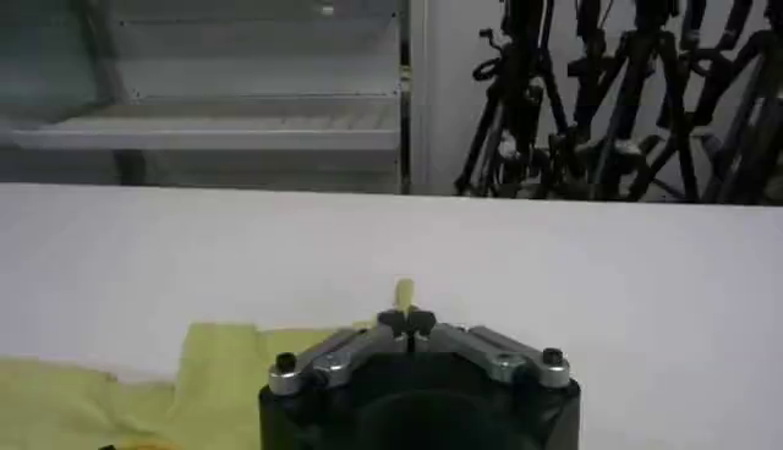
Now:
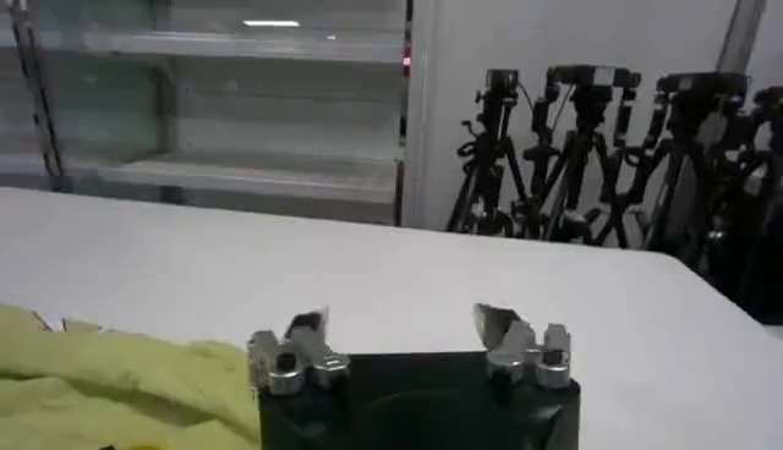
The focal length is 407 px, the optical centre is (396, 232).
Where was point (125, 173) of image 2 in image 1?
[51, 137]
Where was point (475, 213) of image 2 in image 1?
[503, 153]
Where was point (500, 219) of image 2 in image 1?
[538, 160]
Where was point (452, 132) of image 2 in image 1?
[463, 51]
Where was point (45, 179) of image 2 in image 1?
out of view
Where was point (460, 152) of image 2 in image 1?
[477, 74]
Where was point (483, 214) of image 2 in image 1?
[516, 155]
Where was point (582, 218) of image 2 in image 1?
[637, 149]
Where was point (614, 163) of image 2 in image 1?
[683, 72]
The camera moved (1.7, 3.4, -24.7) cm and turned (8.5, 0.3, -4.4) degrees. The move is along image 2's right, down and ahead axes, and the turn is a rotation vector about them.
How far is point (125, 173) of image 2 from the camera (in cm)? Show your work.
In image 1: (51, 137)
Lens distortion: small
Without the rotation = (51, 137) rotated by (-8.5, -0.3, 4.4) degrees = (63, 173)
Shift in x = 63 - 125 = -62 px
Pixels from centre = 63 - 396 = -333 px
Depth = (focal length · move right - pixels from centre · move ahead) / shift = (407 · 1.7 - (-333) · (-24.7)) / (-62) = (691.9 - 8225.1) / (-62) = -7533.2 / (-62) = 121.5 cm
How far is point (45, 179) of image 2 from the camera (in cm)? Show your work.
In image 1: out of view, so can't triangulate
Depth by eye ≈ 114.9 cm
